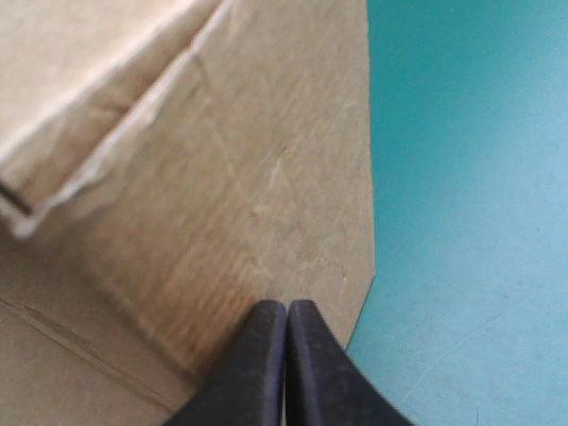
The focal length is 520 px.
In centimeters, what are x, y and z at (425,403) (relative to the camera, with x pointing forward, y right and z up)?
(22.0, 5.8, -7.8)

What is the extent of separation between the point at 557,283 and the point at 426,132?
10.4cm

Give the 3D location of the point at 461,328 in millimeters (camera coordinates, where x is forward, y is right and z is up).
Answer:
(234, 78, -51)

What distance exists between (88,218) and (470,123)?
10.39 inches

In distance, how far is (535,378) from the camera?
21.9cm

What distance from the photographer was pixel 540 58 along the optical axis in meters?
0.308

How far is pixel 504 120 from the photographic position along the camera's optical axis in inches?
11.41

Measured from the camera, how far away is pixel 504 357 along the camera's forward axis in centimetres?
22.5

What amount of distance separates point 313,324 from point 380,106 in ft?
0.740

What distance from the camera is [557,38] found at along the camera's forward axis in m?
0.314

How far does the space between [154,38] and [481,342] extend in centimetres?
20.5

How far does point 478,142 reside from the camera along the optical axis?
0.933 feet

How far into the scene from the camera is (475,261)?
0.249 meters

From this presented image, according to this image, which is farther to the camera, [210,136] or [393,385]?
[393,385]

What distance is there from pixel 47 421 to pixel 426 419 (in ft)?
0.541

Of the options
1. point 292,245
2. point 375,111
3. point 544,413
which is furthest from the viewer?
point 375,111

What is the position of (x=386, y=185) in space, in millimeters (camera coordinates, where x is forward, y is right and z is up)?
(279, 55, 15)

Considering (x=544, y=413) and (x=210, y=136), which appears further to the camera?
(x=544, y=413)

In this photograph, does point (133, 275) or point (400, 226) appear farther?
point (400, 226)

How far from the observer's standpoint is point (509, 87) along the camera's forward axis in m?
0.301

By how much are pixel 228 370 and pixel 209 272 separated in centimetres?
1.8

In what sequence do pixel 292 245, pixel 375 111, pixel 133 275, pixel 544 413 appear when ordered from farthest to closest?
pixel 375 111, pixel 544 413, pixel 292 245, pixel 133 275

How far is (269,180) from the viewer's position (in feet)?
0.352
